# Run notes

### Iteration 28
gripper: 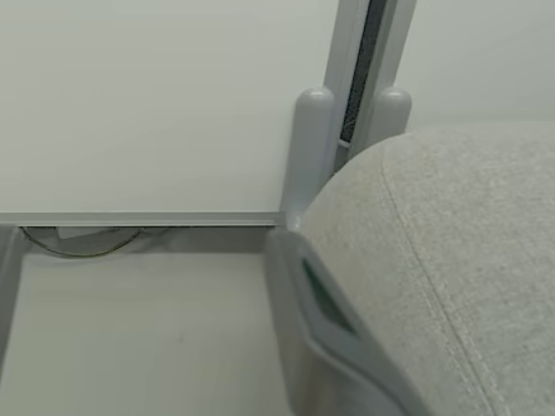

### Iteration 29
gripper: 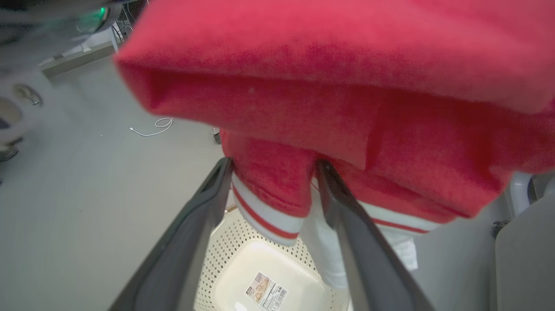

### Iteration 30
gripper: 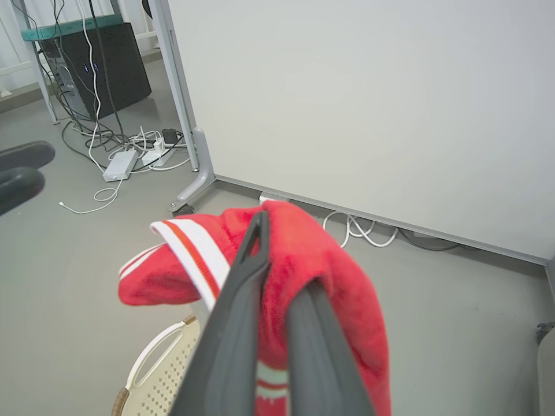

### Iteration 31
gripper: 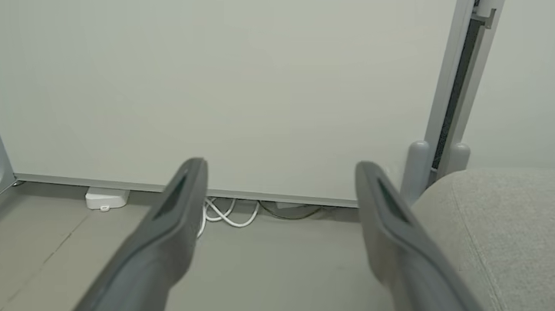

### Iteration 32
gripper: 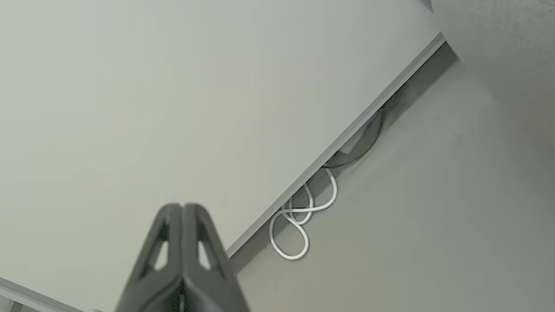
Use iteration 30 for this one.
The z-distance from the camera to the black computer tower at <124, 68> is 184 cm.
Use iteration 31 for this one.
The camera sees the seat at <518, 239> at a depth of 34 cm.
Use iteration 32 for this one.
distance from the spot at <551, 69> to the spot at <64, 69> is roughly 62 cm
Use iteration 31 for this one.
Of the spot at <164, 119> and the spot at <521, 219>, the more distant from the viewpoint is the spot at <164, 119>.
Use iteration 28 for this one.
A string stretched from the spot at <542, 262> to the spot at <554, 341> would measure 4 cm.
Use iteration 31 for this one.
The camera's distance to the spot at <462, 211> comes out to 40 cm.
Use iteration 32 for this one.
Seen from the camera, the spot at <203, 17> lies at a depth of 65 cm.
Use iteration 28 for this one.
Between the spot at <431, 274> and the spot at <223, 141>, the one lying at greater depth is the spot at <223, 141>.
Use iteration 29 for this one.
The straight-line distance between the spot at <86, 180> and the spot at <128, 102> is 66 cm.
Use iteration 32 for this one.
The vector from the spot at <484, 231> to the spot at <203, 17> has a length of 50 cm.
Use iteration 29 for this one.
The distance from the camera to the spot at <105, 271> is 53 cm.
